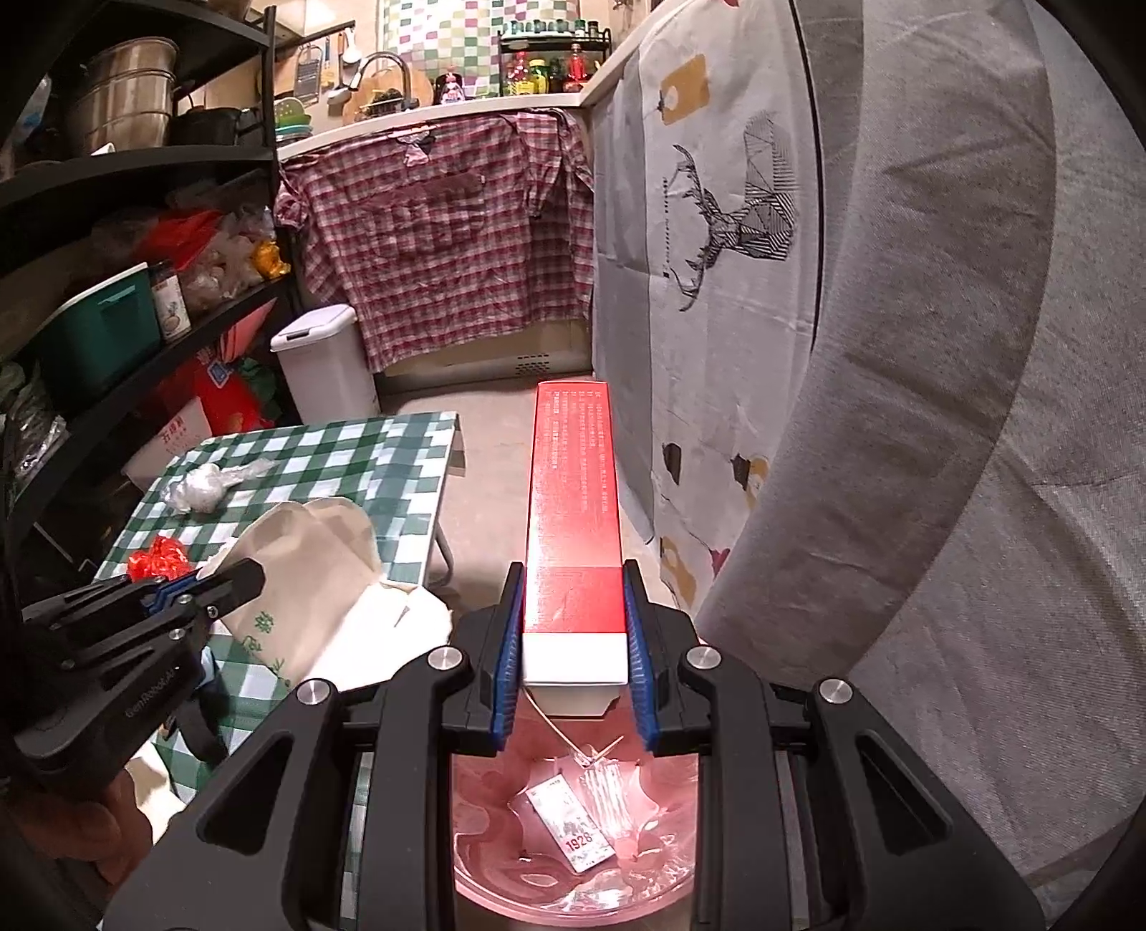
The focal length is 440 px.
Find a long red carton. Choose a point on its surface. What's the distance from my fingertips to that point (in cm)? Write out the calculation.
Where the fingertips would meet: pixel (576, 591), depth ≈ 12.9 cm
Long red carton: pixel (574, 516), depth ≈ 11.9 cm
Ahead = object depth - fingertip depth = 11.9 - 12.9 = -1.0 cm
Right of the fingertips ≈ -0.1 cm
Down from the fingertips ≈ -2.4 cm
Distance = sqrt(ahead^2 + right^2 + down^2) = sqrt((-1.0)^2 + (-0.1)^2 + (-2.4)^2) = 2.6 cm
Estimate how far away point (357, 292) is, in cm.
97.3
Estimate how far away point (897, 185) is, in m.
0.127
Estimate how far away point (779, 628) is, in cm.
27.0
